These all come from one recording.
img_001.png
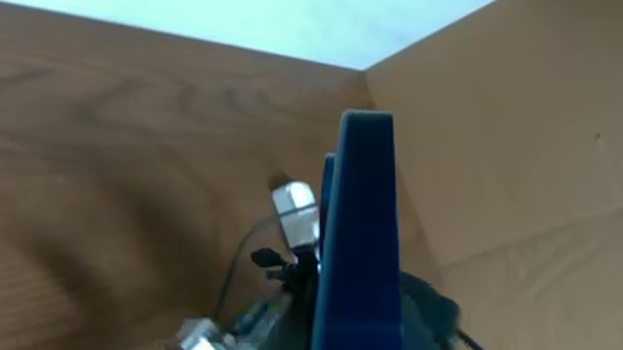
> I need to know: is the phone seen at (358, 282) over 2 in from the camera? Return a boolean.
True
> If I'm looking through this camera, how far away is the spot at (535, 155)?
Approximately 38.6 in
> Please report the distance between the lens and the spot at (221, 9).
Approximately 27.3 in
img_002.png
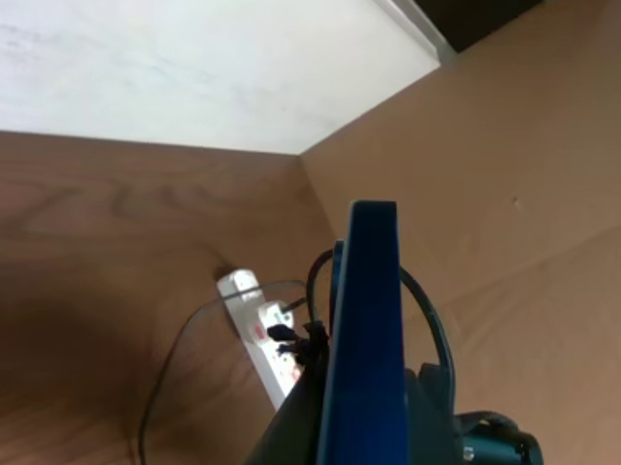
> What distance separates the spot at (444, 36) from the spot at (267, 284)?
Approximately 22.6 in
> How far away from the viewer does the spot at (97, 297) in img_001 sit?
Approximately 20.0 in
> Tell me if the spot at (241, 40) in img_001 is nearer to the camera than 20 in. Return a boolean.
False
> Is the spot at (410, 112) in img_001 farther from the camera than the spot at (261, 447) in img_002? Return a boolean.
True
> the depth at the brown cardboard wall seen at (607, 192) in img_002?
Approximately 33.9 in
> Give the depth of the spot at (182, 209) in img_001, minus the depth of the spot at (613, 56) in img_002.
-8.2 in
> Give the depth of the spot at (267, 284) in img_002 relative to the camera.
Approximately 33.1 in
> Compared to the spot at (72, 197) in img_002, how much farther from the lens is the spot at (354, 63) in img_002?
Approximately 7.4 in
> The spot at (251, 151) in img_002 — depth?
Approximately 38.9 in
